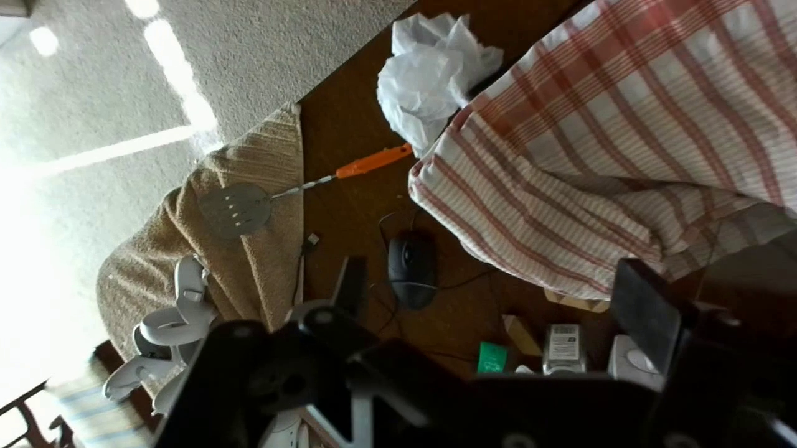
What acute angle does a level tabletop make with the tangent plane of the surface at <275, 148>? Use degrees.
Approx. 3 degrees.
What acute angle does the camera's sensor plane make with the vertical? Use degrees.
Approx. 61 degrees.
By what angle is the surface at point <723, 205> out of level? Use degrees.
Approx. 11 degrees.
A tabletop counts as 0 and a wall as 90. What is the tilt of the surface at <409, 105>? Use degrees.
Approx. 18 degrees.
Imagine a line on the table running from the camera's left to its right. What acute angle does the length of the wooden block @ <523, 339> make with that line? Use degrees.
Approx. 49 degrees.
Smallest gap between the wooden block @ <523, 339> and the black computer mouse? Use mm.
Approx. 88 mm.
